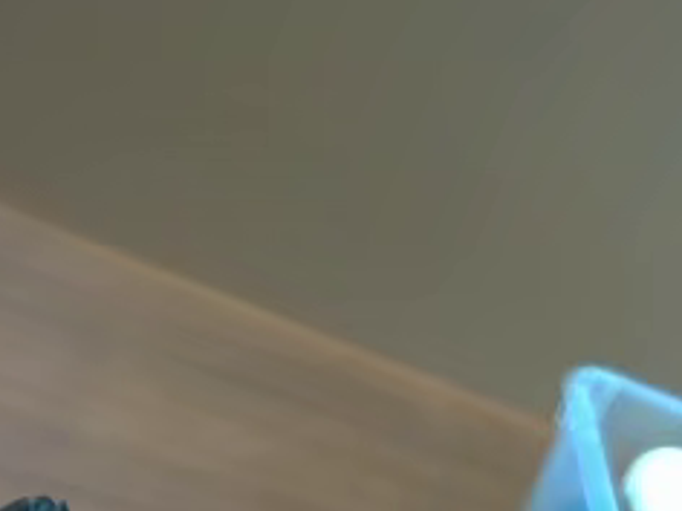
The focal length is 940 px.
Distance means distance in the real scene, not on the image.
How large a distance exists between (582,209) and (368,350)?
0.196 metres

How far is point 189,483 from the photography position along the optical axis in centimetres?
53.8

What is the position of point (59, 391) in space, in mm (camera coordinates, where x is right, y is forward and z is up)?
(-152, 565, -75)

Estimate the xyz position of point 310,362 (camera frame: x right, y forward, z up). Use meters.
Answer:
(-0.018, 0.681, -0.074)

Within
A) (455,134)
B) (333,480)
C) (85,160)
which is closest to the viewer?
(333,480)

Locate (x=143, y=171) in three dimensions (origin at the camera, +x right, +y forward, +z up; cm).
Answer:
(-13.3, 69.1, 5.9)

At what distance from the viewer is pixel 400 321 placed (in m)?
0.716

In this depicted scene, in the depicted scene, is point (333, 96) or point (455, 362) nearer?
point (333, 96)

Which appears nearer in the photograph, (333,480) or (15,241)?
(333,480)

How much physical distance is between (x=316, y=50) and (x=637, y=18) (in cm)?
21.2

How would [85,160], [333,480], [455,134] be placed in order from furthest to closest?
[85,160], [455,134], [333,480]

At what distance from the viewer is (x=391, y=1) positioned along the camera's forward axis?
607 millimetres

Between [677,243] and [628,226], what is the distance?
0.039 metres

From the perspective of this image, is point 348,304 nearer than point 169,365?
No

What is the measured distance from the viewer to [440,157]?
2.137 feet

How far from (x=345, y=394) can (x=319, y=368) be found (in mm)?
30

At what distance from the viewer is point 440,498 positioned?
60.0 cm

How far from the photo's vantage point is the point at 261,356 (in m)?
0.665

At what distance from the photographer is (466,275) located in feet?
2.262

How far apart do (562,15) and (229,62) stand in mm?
222

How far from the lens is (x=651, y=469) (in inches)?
20.03

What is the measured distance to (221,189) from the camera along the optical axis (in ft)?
2.256

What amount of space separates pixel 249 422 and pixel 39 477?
131mm
